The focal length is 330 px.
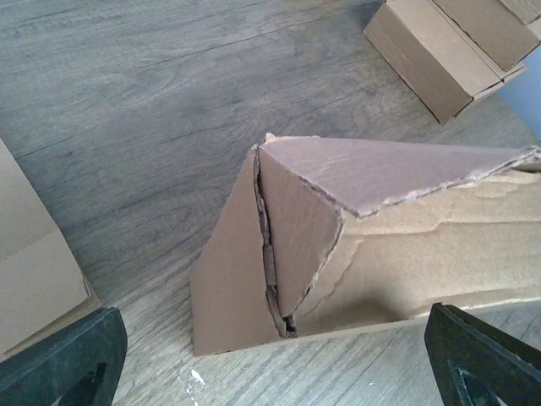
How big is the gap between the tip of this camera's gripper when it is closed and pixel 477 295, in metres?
0.072

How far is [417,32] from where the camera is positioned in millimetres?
436

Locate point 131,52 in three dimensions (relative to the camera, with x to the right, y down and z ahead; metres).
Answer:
(-0.145, -0.157, 0.335)

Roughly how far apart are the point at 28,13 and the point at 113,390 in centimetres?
37.6

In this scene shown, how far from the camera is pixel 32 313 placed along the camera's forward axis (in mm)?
199

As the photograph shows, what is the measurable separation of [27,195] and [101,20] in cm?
21.5

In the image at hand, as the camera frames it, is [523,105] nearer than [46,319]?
No

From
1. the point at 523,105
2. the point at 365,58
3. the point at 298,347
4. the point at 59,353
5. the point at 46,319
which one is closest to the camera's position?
the point at 59,353

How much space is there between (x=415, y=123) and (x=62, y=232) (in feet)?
1.366

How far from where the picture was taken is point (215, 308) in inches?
6.85

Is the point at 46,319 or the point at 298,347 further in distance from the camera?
the point at 298,347

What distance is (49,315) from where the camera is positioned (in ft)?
0.653

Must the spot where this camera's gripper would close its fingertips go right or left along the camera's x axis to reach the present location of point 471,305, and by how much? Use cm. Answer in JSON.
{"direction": "right", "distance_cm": 6.6}

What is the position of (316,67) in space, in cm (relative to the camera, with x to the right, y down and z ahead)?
(5.4, -17.6, 41.9)

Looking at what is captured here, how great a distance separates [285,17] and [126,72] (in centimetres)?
23.3

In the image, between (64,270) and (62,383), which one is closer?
(62,383)

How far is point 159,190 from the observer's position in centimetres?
28.3

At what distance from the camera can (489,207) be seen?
0.134 metres

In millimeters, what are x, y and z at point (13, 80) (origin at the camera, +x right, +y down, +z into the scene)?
(-224, -107, 281)

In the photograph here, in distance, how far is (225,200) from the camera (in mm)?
300

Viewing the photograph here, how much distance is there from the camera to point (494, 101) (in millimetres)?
529

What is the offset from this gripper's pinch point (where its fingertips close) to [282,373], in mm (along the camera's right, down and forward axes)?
(6, 95, 159)

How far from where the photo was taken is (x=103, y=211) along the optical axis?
261 mm

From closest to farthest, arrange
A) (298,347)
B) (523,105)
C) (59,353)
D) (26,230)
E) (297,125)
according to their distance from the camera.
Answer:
1. (59,353)
2. (26,230)
3. (298,347)
4. (297,125)
5. (523,105)

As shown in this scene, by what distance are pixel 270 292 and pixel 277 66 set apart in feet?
1.149

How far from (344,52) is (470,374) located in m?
0.453

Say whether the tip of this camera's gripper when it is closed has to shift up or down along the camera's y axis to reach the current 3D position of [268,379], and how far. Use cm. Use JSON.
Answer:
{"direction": "down", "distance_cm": 9.7}
